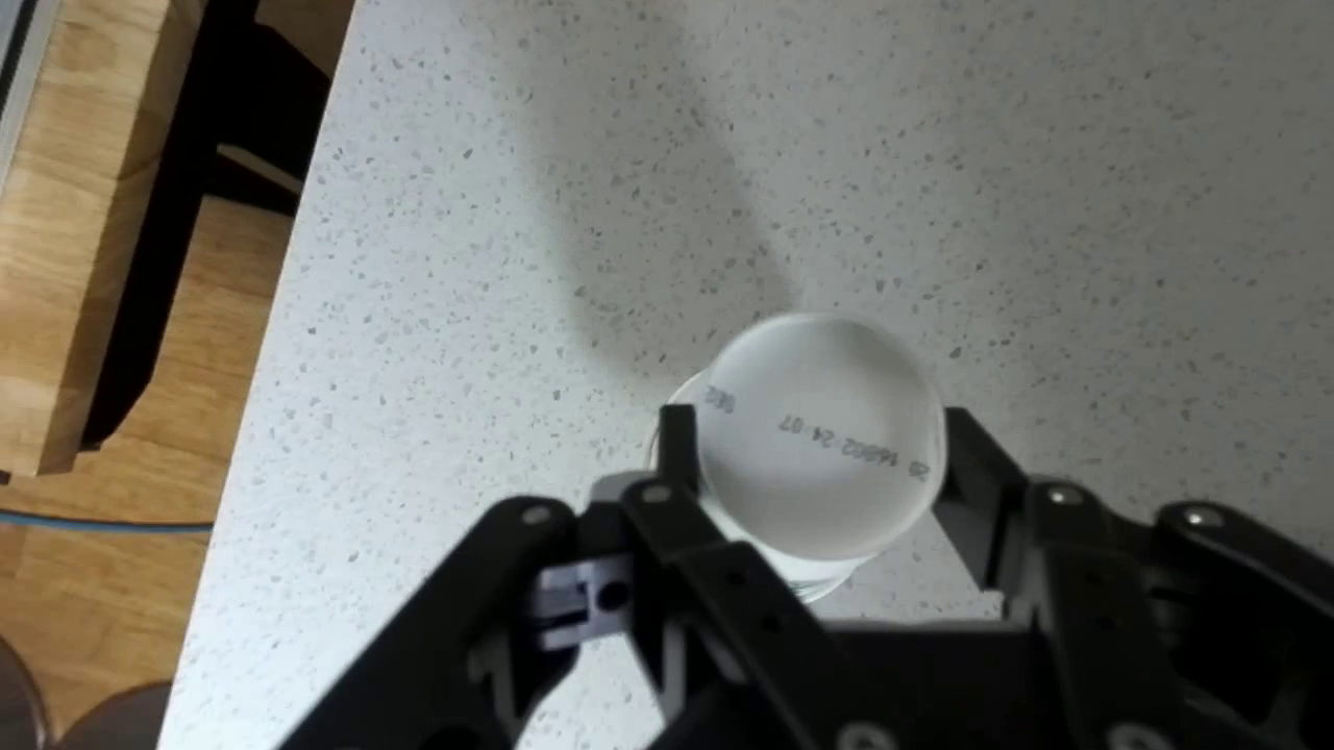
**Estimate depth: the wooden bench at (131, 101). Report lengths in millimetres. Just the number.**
479

